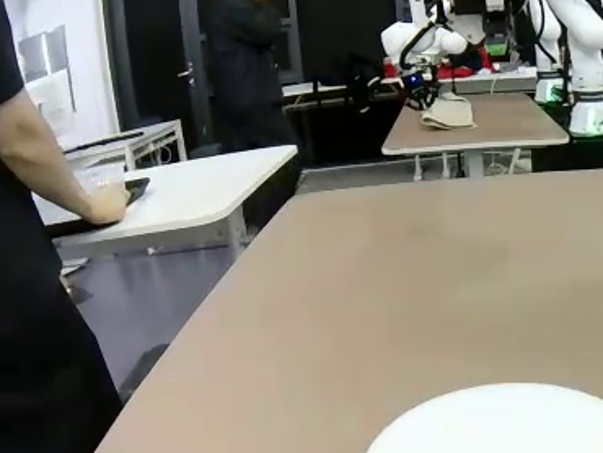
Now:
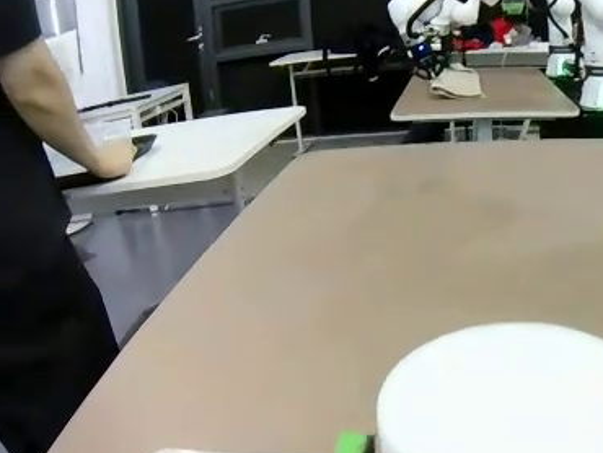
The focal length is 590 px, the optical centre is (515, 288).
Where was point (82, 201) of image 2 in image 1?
[74, 248]
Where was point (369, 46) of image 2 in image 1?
[358, 77]
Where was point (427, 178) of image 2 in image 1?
[419, 219]
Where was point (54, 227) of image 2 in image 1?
[46, 276]
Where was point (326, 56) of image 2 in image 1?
[317, 88]
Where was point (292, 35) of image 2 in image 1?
[282, 67]
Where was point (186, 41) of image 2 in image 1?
[177, 77]
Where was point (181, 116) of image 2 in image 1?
[175, 153]
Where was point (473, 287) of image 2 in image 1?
[467, 334]
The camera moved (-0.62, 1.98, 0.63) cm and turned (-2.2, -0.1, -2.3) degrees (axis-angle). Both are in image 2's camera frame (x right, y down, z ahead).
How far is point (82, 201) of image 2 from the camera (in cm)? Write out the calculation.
In image 1: (74, 248)
Lens distortion: too large to triangulate
Depth ≈ 92.1 cm
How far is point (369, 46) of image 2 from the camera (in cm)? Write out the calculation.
In image 1: (358, 77)
Lens distortion: too large to triangulate
Depth ≈ 366.6 cm
